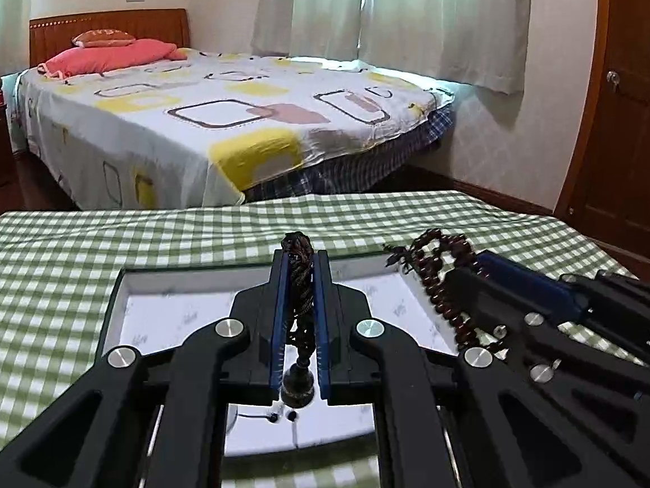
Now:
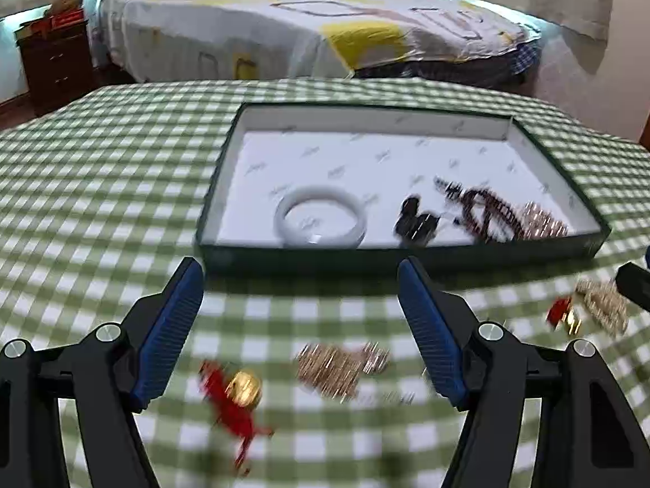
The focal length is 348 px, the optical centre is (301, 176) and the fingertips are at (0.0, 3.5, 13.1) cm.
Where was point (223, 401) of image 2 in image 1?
out of view
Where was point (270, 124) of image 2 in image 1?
[151, 287]
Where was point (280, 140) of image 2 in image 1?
[162, 303]
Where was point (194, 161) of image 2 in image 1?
[83, 332]
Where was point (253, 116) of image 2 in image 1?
[133, 282]
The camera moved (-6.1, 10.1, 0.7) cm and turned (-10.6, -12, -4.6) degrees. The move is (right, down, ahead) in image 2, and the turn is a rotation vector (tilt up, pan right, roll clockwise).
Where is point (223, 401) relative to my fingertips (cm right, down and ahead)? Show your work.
Same point in image 1: out of view, so can't triangulate
Depth ≈ 14.3 cm
Right of the camera ≈ -3.9 cm
Down from the camera ≈ 11.2 cm
From the fingertips = (right, down, depth) - fingertips = (-3.9, 11.2, 14.3) - (0.0, 3.5, 13.1) = (-3.9, 7.7, 1.2) cm
Between the fingers? no
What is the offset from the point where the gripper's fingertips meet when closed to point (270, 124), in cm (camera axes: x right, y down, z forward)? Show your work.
Same point in image 1: (151, 287)
Lens distortion: too large to triangulate
Depth ≈ 37.9 cm
Right of the camera = (x - centre x) × depth / focal length = (270 - 301) × 37.9 / 348 = -3.4 cm
Down from the camera = (y - centre y) × depth / focal length = (124 - 176) × 37.9 / 348 = -5.7 cm
From the fingertips = (right, down, depth) - fingertips = (-3.4, -5.7, 37.9) - (0.0, 3.5, 13.1) = (-3.4, -9.2, 24.8) cm
Between the fingers? no
